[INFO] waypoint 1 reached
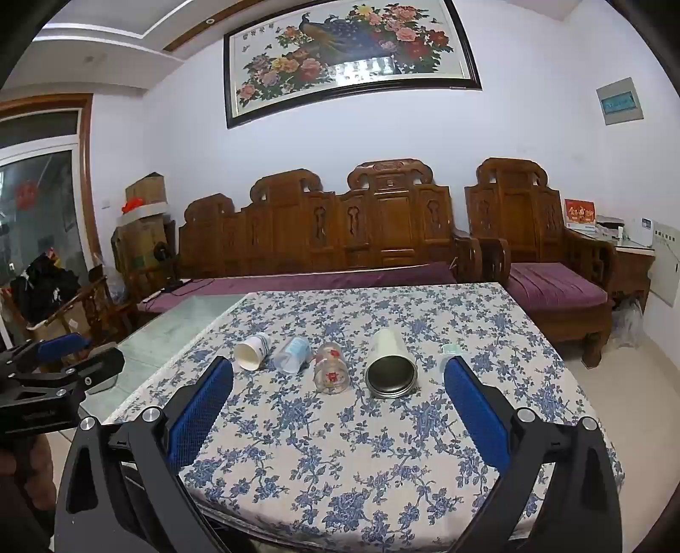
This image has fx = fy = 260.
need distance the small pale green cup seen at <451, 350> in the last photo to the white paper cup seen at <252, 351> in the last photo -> Straight-line distance, the small pale green cup seen at <451, 350> in the last photo to the white paper cup seen at <252, 351> in the last photo: 41.5 cm.
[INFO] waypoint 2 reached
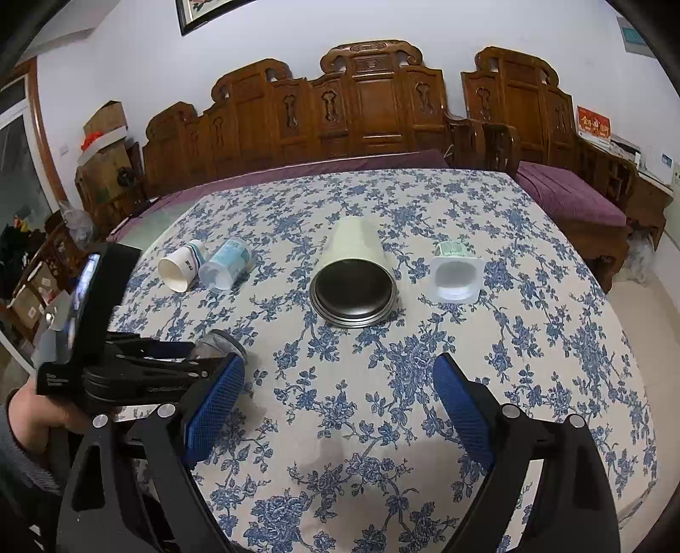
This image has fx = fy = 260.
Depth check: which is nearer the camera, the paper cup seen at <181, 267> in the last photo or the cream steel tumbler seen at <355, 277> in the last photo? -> Between the paper cup seen at <181, 267> in the last photo and the cream steel tumbler seen at <355, 277> in the last photo, the one more in the foreground is the cream steel tumbler.
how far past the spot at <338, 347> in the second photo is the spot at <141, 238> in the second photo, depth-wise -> The spot at <141, 238> in the second photo sits deeper in the scene than the spot at <338, 347> in the second photo, by 40.7 cm.
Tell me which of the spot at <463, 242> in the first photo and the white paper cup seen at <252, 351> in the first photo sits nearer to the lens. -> Of the spot at <463, 242> in the first photo and the white paper cup seen at <252, 351> in the first photo, the camera is closer to the white paper cup seen at <252, 351> in the first photo.
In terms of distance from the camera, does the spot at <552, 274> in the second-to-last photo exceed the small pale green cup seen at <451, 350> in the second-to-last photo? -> yes
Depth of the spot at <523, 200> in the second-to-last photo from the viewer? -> From the lens, the spot at <523, 200> in the second-to-last photo is about 126.2 cm away.
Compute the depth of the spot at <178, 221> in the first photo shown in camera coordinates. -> The distance between the lens and the spot at <178, 221> in the first photo shown is 198.9 cm.
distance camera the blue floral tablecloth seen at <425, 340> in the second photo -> Measured from the camera, the blue floral tablecloth seen at <425, 340> in the second photo is 26.6 cm away.
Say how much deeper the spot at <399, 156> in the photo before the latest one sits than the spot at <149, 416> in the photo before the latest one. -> Subtracting the depth of the spot at <149, 416> in the photo before the latest one from that of the spot at <399, 156> in the photo before the latest one gives 138.0 cm.
